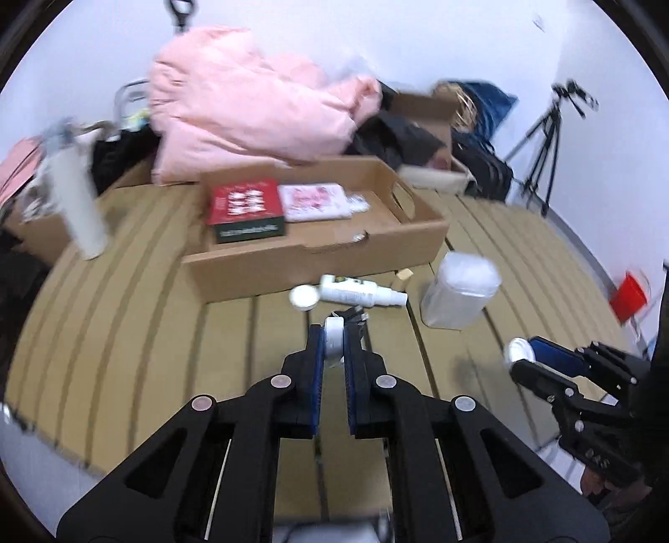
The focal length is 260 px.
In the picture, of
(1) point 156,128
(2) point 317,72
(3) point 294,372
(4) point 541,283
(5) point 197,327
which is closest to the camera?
(3) point 294,372

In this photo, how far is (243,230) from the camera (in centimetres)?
32.4

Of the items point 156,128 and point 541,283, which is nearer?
point 541,283

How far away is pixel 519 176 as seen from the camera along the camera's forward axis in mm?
999

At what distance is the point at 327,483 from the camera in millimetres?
151

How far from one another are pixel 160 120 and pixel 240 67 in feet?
0.90

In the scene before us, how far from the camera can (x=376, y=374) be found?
0.08 meters

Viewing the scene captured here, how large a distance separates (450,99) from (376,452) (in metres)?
0.73

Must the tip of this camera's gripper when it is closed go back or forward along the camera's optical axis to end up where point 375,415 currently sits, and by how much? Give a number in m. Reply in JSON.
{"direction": "back", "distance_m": 0.065}

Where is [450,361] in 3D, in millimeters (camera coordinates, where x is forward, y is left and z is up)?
(241, -126, -102)

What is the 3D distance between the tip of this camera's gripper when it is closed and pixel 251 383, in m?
0.13

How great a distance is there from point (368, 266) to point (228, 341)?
0.588ft

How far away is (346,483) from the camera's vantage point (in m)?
0.15

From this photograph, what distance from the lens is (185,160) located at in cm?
39.1

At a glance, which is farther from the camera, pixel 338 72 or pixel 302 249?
pixel 338 72

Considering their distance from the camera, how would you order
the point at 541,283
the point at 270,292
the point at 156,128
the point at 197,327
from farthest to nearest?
the point at 156,128
the point at 541,283
the point at 270,292
the point at 197,327

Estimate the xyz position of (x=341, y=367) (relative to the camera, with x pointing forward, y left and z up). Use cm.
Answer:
(23.0, -0.9, -9.6)

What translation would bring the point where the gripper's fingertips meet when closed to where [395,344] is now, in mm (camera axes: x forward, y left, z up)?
(123, -66, -47)

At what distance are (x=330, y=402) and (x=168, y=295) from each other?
21.8 centimetres

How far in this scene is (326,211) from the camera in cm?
38.2

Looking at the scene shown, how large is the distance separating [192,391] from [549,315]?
49.4cm

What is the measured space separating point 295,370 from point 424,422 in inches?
1.94

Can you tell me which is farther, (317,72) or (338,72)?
(338,72)

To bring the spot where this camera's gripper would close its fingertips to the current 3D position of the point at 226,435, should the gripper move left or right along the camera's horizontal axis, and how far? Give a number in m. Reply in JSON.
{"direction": "left", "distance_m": 0.033}

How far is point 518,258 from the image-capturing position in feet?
1.29

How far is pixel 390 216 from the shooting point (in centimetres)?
41.7

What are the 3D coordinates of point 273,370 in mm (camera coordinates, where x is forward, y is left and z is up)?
(220, 54, -97)
